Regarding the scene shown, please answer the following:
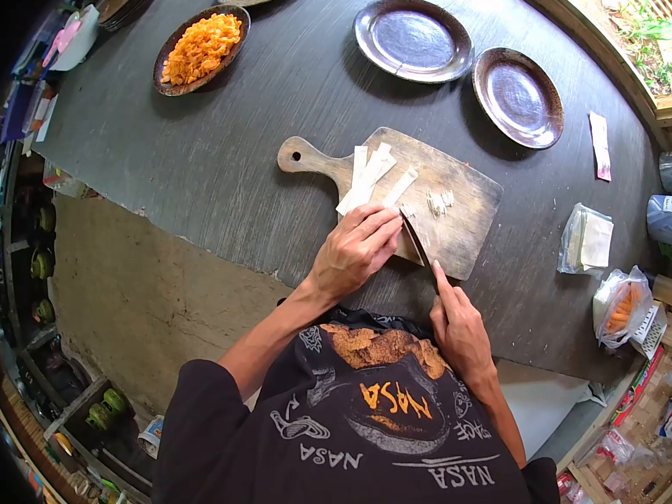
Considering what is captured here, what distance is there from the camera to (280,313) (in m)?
0.353

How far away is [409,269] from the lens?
37.8cm

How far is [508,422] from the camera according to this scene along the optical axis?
286 mm

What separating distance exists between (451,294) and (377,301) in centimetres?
11.1

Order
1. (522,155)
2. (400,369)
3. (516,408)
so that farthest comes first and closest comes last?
1. (516,408)
2. (522,155)
3. (400,369)

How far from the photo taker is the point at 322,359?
286mm

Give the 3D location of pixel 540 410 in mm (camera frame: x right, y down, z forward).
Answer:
(647, 517, 551)

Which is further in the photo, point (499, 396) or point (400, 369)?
point (499, 396)

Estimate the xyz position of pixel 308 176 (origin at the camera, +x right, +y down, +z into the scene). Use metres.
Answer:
(-0.040, -0.105, 0.356)

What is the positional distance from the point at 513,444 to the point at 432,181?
0.446 m

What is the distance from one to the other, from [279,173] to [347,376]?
0.908 ft

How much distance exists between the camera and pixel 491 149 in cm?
34.4

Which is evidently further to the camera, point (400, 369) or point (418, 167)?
point (418, 167)

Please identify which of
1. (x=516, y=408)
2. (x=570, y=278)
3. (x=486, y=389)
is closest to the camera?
(x=486, y=389)

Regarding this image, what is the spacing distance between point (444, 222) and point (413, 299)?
12.5 centimetres

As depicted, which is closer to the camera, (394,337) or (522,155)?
(394,337)

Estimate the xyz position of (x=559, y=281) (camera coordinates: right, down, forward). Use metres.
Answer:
(0.432, 0.052, 0.380)

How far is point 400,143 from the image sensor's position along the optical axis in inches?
13.13

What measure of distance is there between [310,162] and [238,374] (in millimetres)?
315

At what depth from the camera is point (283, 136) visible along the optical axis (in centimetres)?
34.8

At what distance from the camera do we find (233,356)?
34.5 centimetres

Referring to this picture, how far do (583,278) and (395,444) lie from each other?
0.538 metres

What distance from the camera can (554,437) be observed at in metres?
0.569
